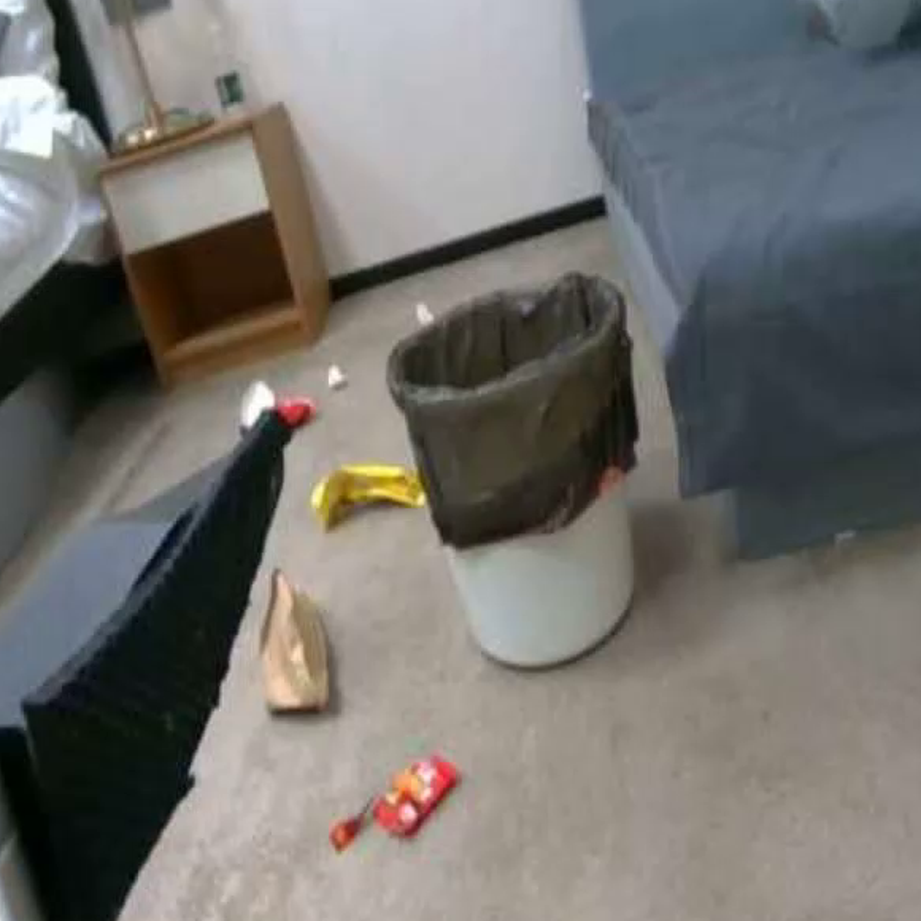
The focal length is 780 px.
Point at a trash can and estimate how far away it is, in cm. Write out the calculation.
Pixel: (512, 393)
Endpoints: (431, 510), (633, 444)
Span in pixels = √((633 - 431)² + (510 - 444)²) = 213 px
Actual span ≈ 20.7 cm
Depth = focal length · actual span / span in pixels = 780 · 20.7 / 213 = 75.8 cm
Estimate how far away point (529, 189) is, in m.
2.122
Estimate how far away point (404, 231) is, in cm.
212.1
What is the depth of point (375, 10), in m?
1.919
